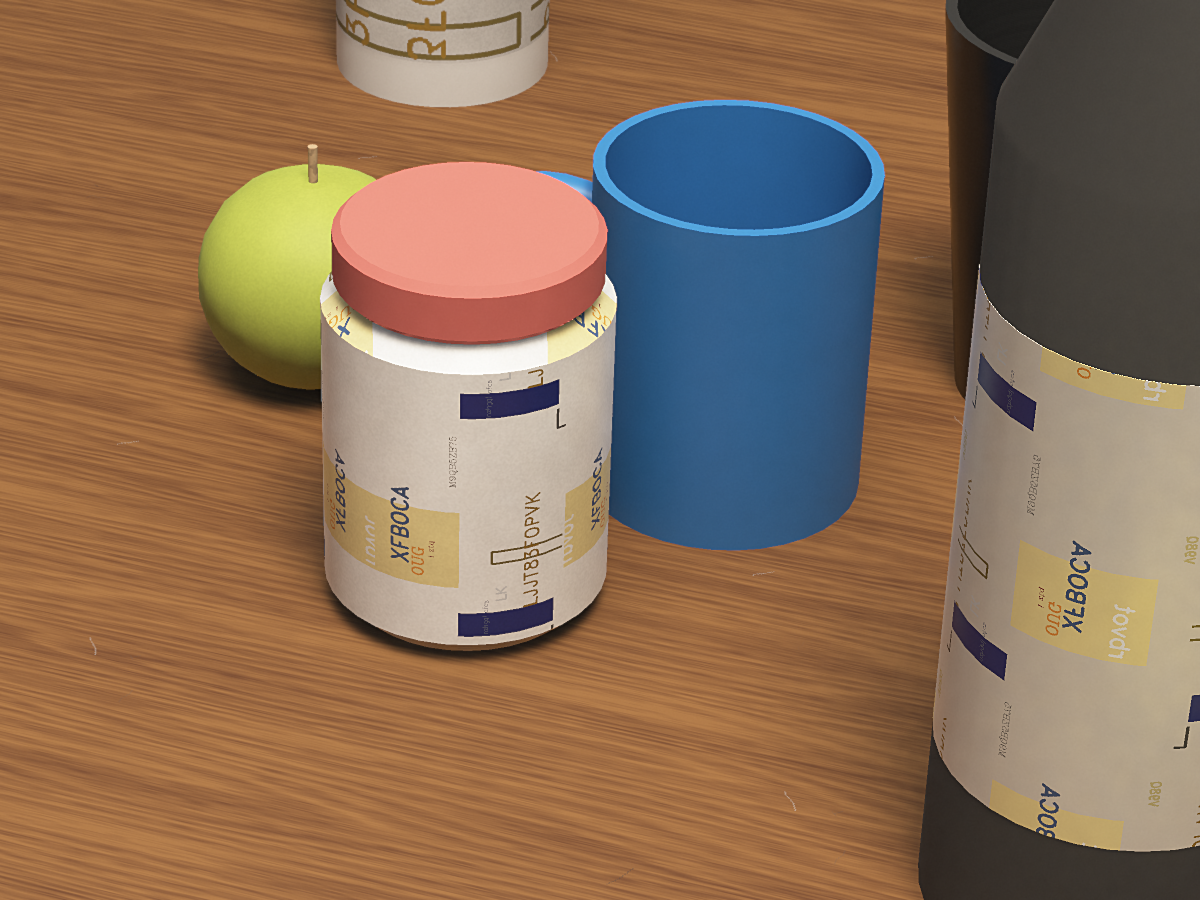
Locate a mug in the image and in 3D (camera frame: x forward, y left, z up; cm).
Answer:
[737, 318], at (81.0, -3.3, 3.1)

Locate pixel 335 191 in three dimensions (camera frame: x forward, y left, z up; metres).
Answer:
(0.880, 0.069, 0.067)

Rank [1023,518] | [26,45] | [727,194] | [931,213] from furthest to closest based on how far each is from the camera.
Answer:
[26,45], [931,213], [727,194], [1023,518]

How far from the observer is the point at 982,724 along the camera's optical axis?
690 millimetres

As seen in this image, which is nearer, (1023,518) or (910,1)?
(1023,518)

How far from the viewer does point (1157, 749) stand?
2.208ft

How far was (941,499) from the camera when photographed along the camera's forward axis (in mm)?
869

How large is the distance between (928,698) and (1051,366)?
17.4 cm

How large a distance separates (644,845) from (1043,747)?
10.7cm

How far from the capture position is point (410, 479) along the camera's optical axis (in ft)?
2.546

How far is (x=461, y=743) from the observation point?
77.6 cm

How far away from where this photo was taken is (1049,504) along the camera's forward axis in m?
0.653

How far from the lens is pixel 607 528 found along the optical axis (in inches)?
32.14

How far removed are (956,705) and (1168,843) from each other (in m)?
0.051

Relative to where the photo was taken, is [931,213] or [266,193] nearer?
[266,193]

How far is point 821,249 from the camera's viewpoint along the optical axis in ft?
2.646

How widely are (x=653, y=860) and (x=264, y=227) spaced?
0.719 ft

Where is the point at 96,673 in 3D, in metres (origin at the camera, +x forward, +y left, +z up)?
(0.795, 0.118, -0.052)
